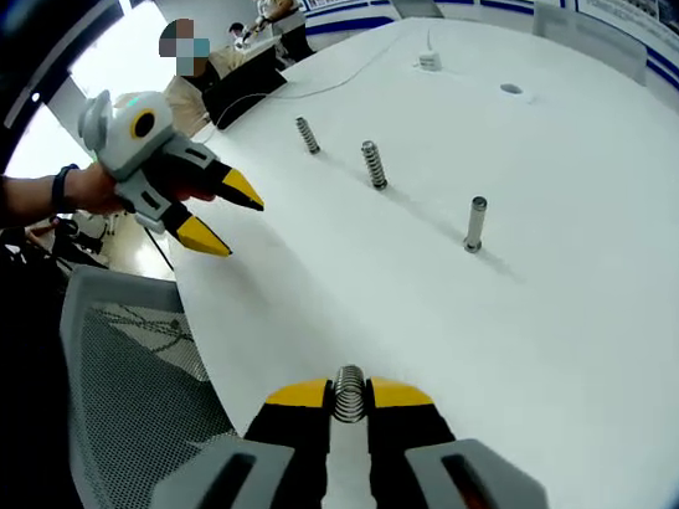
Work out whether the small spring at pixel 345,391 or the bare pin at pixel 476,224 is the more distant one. bare pin
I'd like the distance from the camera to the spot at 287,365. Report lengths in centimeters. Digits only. 20.9
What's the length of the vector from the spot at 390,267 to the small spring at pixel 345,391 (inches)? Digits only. 5.4
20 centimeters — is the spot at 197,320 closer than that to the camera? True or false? False.
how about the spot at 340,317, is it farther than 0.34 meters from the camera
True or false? False.
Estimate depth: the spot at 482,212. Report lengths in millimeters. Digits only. 164
